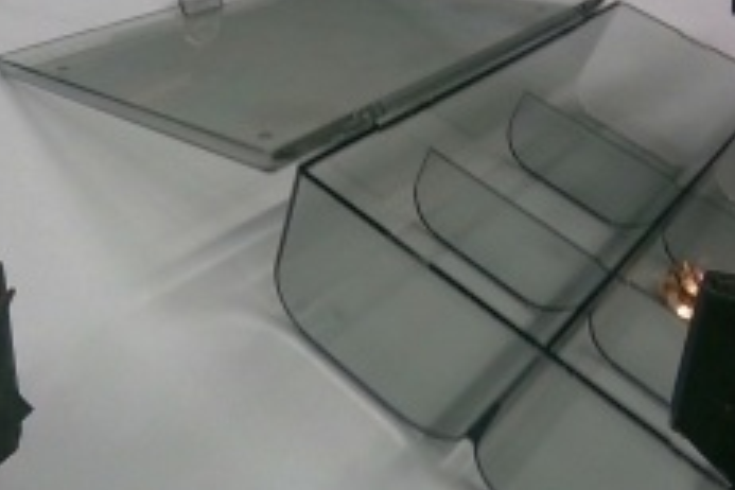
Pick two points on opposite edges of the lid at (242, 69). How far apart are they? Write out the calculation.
Physical size ≈ 15.0 cm
Edge pixels: (27, 80), (510, 56)
Apparent size = sqrt((510 - 27)^2 + (80 - 56)^2) = 484 px
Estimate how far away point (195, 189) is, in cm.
20.5
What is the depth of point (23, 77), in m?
0.223
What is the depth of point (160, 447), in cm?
14.7
